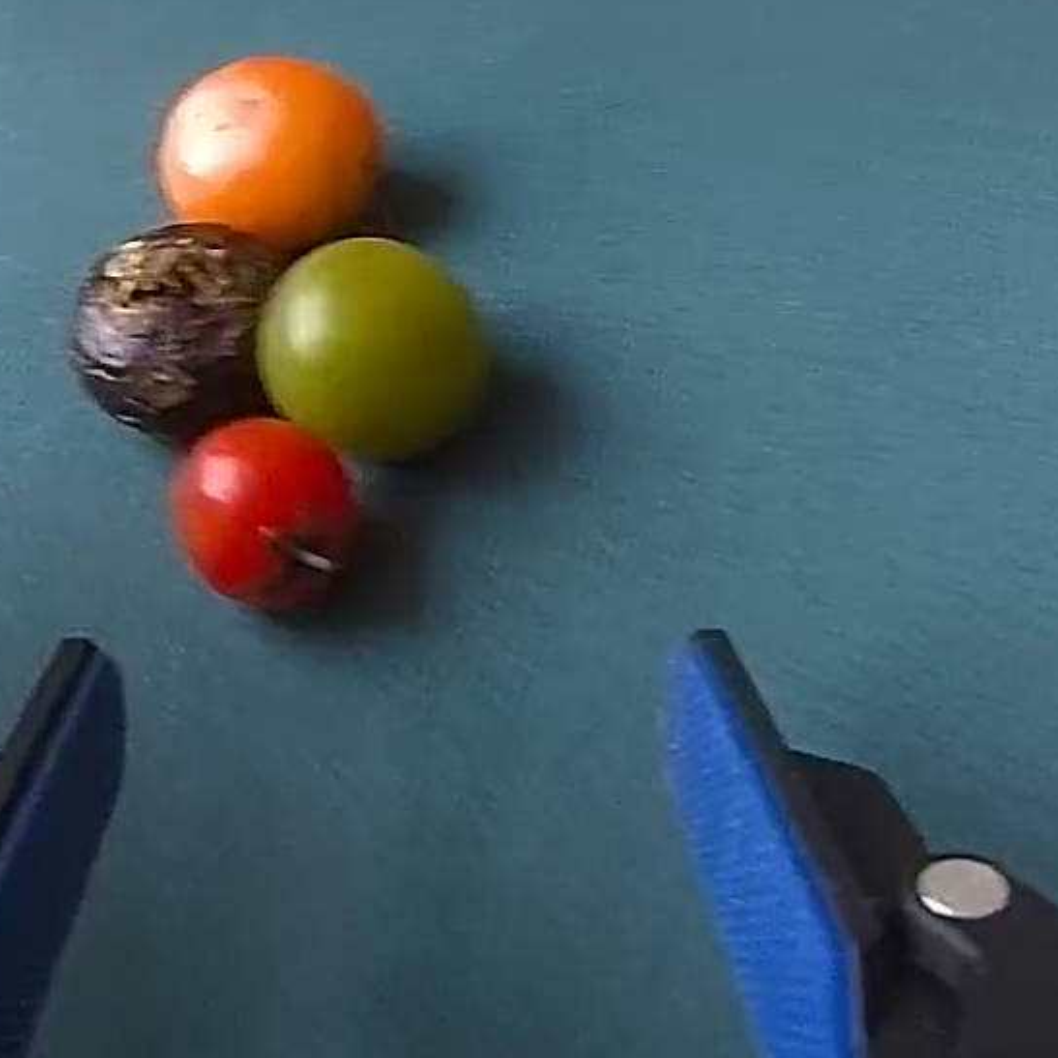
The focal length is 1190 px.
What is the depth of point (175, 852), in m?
0.149
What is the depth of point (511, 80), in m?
0.256
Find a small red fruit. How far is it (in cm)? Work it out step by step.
Location: (267, 511)
Opposite edges: (174, 469), (347, 556)
Size in the image = sqrt((347 - 174)**2 + (556 - 469)**2) = 194 px
Physical size ~ 2.8 cm
Distance from the camera = focal length * physical size / size in the image = 1190 * 2.8 / 194 = 17.2 cm
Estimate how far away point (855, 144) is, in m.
0.221
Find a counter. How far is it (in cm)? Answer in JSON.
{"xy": [987, 159], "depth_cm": 21.2}
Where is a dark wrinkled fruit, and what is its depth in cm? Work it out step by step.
Location: (167, 331)
Opposite edges: (158, 442), (189, 223)
Size in the image = sqrt((189 - 158)**2 + (442 - 223)**2) = 221 px
Physical size ~ 3.8 cm
Distance from the camera = focal length * physical size / size in the image = 1190 * 3.8 / 221 = 20.5 cm
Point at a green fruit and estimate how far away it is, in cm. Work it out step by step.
Location: (368, 345)
Opposite edges: (272, 289), (477, 406)
Size in the image = sqrt((477 - 272)**2 + (406 - 289)**2) = 236 px
Physical size ~ 3.6 cm
Distance from the camera = focal length * physical size / size in the image = 1190 * 3.6 / 236 = 18.2 cm
